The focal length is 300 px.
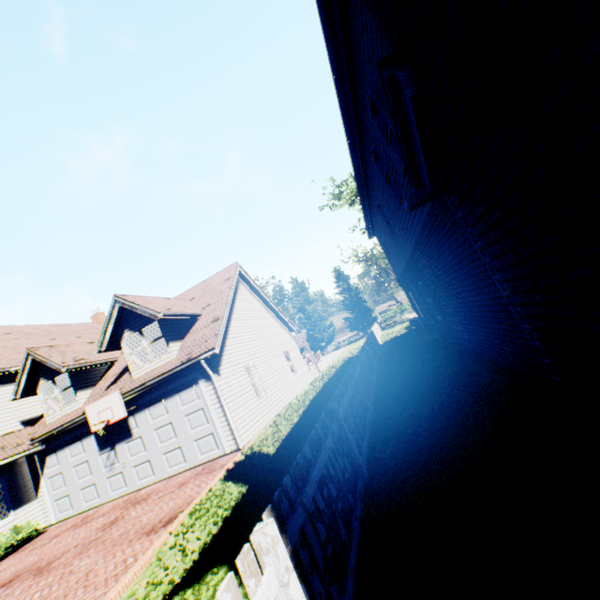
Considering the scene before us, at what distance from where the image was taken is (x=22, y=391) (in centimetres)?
1276

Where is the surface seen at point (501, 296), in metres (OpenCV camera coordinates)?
(3.10, -0.05, 4.62)

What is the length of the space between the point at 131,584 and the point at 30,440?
448 inches

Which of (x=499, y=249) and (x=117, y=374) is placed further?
(x=117, y=374)

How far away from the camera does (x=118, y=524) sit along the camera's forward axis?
845 centimetres

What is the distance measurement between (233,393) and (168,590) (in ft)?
23.0

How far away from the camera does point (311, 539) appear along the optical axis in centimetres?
240

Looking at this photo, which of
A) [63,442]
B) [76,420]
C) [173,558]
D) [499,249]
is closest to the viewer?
[499,249]

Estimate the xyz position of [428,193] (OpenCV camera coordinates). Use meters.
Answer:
(1.37, -1.13, 3.18)

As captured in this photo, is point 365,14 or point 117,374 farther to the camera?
point 117,374

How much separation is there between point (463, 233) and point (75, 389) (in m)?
15.2

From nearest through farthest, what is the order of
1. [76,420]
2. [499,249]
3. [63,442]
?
[499,249]
[76,420]
[63,442]

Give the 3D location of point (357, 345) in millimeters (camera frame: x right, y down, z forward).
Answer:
(6660, 5253, 34656)

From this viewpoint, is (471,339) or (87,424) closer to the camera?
(471,339)

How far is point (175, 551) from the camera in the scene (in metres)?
5.36

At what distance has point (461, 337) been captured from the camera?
8703 millimetres

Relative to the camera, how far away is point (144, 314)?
36.7 ft

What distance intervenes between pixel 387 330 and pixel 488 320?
104 feet

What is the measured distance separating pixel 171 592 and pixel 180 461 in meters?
7.75

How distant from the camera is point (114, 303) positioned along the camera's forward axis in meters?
11.5

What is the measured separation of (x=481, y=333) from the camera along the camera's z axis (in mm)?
6668

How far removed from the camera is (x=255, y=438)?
35.2ft

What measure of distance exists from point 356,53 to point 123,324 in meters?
11.8
